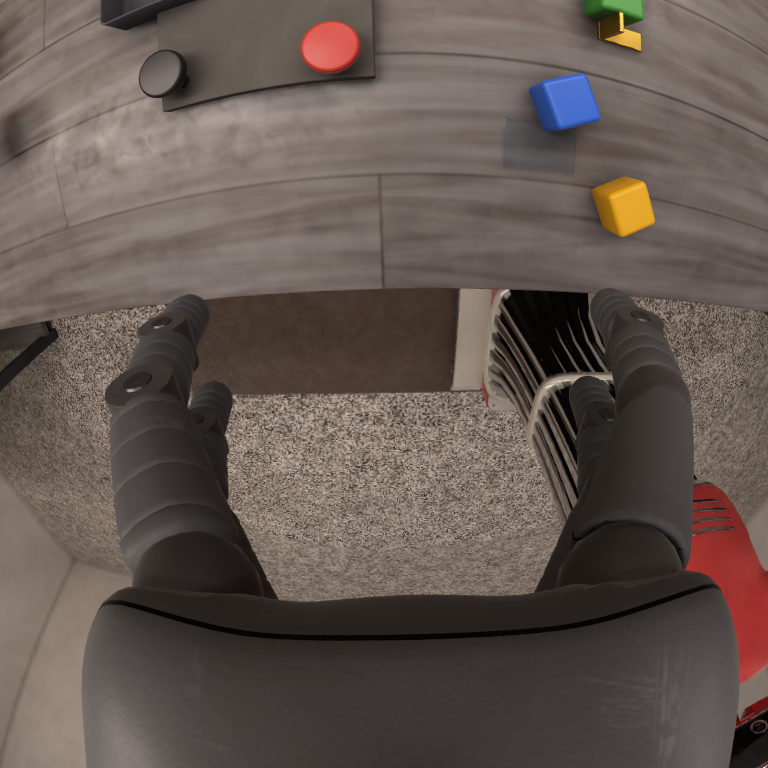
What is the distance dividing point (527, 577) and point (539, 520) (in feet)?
2.490

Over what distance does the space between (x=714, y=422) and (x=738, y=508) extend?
144.3cm

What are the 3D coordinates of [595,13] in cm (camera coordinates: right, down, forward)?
(22.5, -39.4, 24.1)

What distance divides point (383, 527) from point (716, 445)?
2060mm

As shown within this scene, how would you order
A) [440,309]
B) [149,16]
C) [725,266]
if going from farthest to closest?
[440,309] > [725,266] > [149,16]

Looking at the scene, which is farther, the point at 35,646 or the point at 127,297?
the point at 35,646

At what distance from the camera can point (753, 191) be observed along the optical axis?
13.49 inches

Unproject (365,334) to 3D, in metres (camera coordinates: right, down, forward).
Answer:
(-0.065, -0.175, 1.381)

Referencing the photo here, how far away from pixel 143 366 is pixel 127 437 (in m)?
0.027

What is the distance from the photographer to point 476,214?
0.413 metres

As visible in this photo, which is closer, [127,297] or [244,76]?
[244,76]

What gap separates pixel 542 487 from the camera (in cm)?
188.7

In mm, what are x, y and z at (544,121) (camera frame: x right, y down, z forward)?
(169, -277, 328)

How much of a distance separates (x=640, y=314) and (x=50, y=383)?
234.9 cm

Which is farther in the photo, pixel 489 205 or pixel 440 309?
pixel 440 309

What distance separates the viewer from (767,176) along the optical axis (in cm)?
32.3

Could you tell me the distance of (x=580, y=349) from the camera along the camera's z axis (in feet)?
2.839

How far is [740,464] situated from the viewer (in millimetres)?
1861

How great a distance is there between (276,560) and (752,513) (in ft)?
13.038

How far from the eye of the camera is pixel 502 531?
6.936ft

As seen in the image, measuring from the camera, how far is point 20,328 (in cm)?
128.0

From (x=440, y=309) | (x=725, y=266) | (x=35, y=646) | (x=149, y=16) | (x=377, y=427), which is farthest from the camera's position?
(x=35, y=646)

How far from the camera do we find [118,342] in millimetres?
1424
